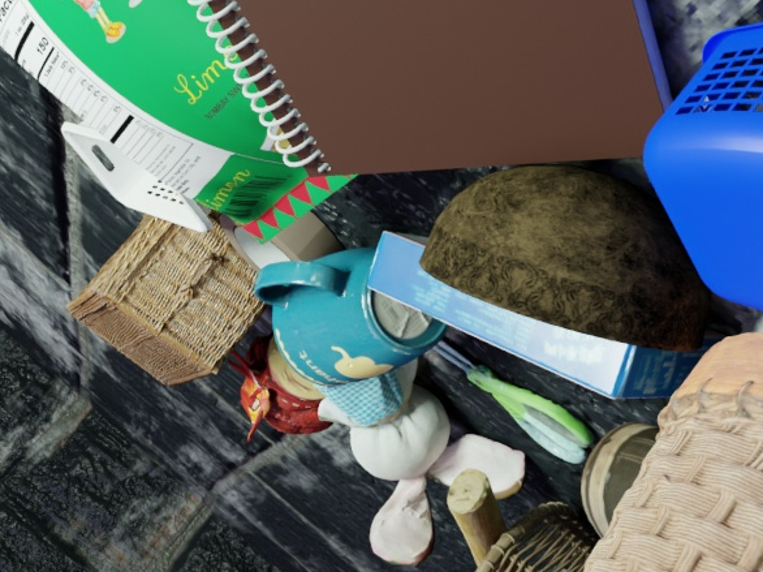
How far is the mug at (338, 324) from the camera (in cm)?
73.3
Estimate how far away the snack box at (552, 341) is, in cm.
57.5
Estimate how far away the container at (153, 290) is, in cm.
95.9
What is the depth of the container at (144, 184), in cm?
83.3
